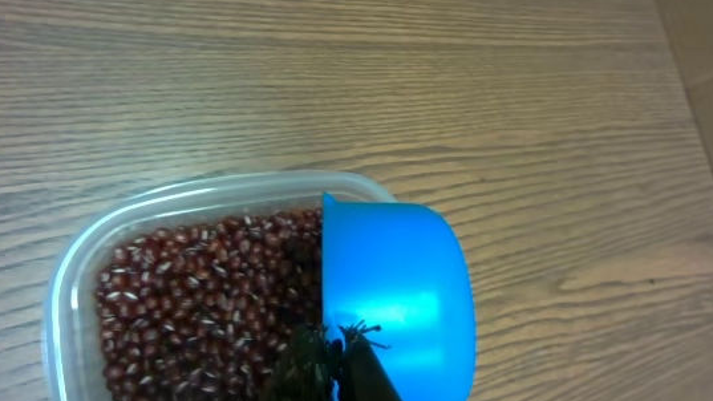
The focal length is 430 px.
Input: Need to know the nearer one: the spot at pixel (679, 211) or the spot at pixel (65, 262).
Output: spot at pixel (65, 262)
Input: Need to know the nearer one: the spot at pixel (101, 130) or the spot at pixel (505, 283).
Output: spot at pixel (101, 130)
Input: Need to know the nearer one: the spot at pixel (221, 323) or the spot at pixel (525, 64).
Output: spot at pixel (221, 323)
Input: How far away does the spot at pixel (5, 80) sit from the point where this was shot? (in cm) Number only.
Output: 21.8
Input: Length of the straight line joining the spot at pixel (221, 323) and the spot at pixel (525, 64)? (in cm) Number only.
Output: 32.6
